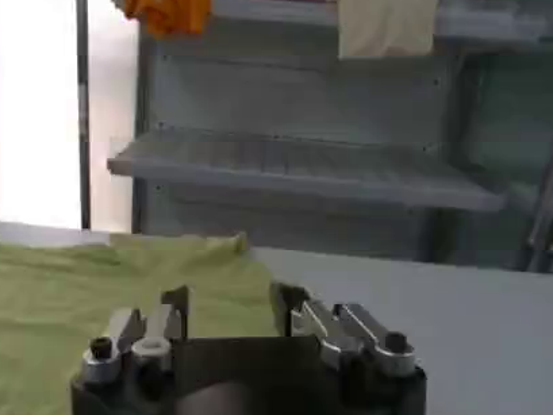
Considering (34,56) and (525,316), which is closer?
(525,316)

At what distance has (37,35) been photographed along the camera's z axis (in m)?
1.472

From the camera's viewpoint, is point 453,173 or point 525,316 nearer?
point 525,316

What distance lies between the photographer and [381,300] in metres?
0.425

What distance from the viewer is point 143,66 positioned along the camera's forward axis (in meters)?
1.311

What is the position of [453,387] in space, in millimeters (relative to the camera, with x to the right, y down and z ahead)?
(121, 124, 326)

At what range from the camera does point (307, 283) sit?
43.7 cm

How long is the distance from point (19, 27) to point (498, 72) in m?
1.534

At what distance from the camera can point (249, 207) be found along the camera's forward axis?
56.14 inches

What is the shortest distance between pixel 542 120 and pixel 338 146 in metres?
0.558

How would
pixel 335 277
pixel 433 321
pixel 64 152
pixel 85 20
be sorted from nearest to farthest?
pixel 433 321 < pixel 335 277 < pixel 85 20 < pixel 64 152

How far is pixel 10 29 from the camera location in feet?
4.806

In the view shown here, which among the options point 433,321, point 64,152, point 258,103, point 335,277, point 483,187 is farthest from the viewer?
point 64,152

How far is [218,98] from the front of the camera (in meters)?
1.344

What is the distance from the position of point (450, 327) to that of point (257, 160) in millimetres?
772

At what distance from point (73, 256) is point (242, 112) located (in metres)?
1.003

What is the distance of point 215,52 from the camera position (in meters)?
1.299

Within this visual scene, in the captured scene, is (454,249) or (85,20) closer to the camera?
(85,20)

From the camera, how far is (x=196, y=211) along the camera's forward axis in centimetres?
143.2

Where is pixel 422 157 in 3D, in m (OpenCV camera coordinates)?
(0.408, -0.142, 1.326)

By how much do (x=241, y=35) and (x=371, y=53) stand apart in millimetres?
478

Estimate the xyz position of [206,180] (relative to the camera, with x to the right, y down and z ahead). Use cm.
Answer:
(-16.0, -6.1, 99.6)

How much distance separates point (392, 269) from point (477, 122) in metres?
1.012
